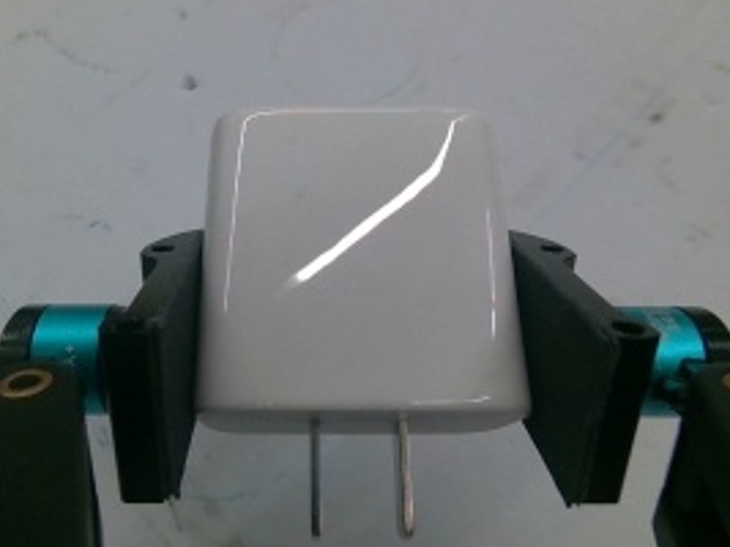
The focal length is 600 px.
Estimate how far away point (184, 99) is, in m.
0.220
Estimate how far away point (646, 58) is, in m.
0.217
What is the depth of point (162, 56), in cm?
23.1
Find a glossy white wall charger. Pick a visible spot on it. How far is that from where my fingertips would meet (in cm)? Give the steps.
Where the fingertips would meet: at (348, 310), depth ≈ 11.4 cm
Glossy white wall charger: at (359, 318), depth ≈ 9.0 cm
Ahead = object depth - fingertip depth = 9.0 - 11.4 = -2.4 cm
Right of the fingertips ≈ 0.0 cm
Down from the fingertips ≈ 0.0 cm
Distance = sqrt(ahead^2 + right^2 + down^2) = sqrt((-2.4)^2 + 0.0^2 + 0.0^2) = 2.4 cm
